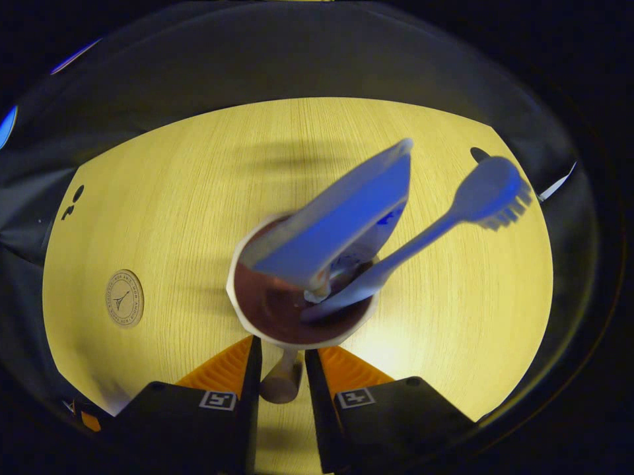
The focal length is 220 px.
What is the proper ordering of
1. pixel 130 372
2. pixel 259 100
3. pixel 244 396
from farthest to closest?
pixel 259 100
pixel 130 372
pixel 244 396

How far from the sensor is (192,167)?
0.25 m

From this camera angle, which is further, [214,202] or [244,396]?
[214,202]

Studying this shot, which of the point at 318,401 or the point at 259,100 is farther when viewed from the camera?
the point at 259,100

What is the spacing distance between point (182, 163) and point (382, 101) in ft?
1.15

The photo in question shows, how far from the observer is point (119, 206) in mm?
230

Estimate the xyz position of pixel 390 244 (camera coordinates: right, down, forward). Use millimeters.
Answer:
(74, 7, 205)

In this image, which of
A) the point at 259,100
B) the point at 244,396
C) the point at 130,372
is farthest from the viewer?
the point at 259,100

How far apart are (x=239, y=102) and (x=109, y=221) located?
1.046 ft

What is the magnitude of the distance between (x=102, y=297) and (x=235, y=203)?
0.873ft

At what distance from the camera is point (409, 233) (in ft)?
0.68

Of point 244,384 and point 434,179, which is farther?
point 434,179

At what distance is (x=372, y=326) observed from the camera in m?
0.18

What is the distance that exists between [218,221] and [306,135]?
0.17m

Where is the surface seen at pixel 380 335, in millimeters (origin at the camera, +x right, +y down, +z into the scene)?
(64, 101, 174)

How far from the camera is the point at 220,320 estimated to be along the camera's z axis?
0.587ft

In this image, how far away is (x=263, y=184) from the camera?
0.23 m

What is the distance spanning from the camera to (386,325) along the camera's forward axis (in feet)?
0.58

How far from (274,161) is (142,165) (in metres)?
0.25

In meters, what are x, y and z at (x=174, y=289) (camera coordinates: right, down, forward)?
(-0.155, 0.065, 0.189)

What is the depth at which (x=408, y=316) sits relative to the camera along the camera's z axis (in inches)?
7.03

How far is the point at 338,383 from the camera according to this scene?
0.08 meters

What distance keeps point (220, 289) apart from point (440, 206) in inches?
10.37
